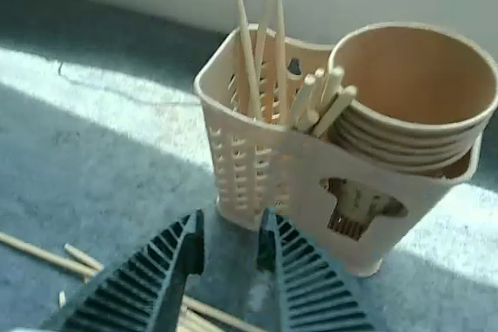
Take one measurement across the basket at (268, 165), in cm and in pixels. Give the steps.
True size ≈ 13.5 cm
Edges: (201, 101), (425, 212)
Size in the image = √((425 - 201)² + (212 - 101)²) = 250 px
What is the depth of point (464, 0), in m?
0.339
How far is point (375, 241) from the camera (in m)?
0.258
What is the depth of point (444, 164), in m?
0.183
